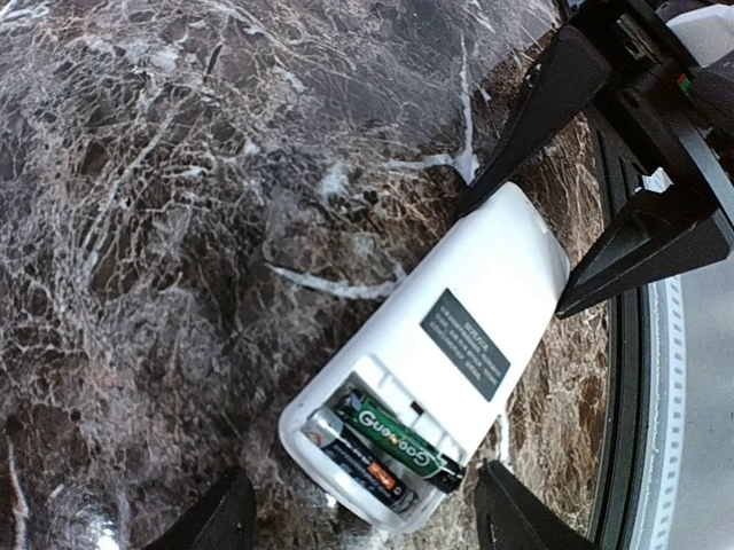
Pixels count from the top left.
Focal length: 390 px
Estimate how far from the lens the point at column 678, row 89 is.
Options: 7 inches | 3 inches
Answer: 3 inches
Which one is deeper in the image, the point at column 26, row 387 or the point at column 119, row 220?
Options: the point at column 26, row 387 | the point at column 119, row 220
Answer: the point at column 119, row 220
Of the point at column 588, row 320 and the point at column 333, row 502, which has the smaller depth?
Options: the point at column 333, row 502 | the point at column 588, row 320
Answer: the point at column 333, row 502
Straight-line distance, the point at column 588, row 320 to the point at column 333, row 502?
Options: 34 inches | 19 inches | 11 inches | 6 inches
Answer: 6 inches
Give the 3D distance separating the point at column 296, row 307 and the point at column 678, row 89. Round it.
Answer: 6 inches
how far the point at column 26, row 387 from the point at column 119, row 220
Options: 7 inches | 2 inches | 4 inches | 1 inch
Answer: 2 inches
